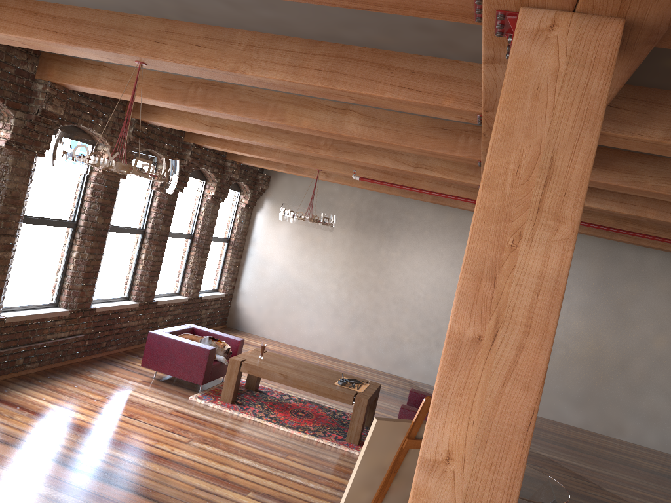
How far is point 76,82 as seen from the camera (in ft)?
18.2

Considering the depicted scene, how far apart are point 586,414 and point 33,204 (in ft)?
29.7

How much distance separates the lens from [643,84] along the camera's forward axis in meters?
2.94

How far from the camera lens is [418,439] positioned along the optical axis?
8.53 ft

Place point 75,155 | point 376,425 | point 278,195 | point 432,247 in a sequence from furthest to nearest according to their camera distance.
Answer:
1. point 278,195
2. point 432,247
3. point 75,155
4. point 376,425

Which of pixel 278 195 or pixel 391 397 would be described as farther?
pixel 278 195

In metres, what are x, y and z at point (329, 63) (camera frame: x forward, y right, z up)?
(3.40, -0.04, 0.94)

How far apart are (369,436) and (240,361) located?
470cm

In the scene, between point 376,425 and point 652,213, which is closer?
point 376,425

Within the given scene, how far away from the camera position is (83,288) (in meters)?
7.13

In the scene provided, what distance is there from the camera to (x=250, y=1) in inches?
120

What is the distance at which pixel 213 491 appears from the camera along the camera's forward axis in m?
4.79

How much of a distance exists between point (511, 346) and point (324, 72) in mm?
2217

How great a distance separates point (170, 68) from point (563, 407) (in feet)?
29.4

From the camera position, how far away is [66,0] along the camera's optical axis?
3.78 metres

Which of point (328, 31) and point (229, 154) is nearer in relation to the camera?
point (328, 31)

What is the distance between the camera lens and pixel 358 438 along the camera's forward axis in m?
6.57

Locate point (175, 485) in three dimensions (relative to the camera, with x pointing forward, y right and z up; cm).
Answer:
(474, -130, -213)

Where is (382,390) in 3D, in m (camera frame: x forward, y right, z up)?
(9.36, 0.76, -2.68)

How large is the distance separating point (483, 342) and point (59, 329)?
6.43 m

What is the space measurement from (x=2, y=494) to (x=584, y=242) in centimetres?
912

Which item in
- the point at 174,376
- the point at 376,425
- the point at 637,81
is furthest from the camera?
the point at 174,376

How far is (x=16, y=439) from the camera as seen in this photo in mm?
4910
